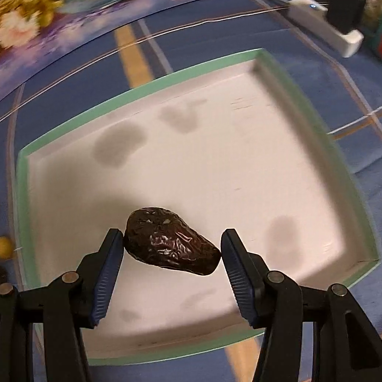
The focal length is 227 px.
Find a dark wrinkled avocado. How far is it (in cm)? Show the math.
Position in the image: (168, 243)
Endpoints: (166, 268), (179, 217)
Size in pixels = sqrt((179 - 166)^2 + (268 - 217)^2) = 53 px
Real size: about 2.9 cm
Depth = focal length * real size / size in pixels = 227 * 2.9 / 53 = 12.4 cm
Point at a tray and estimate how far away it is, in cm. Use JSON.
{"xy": [208, 162], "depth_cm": 20.0}
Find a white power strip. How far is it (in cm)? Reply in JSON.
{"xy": [323, 22], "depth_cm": 20.4}
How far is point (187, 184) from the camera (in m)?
0.20
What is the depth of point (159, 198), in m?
0.20
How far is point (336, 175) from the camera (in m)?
0.16
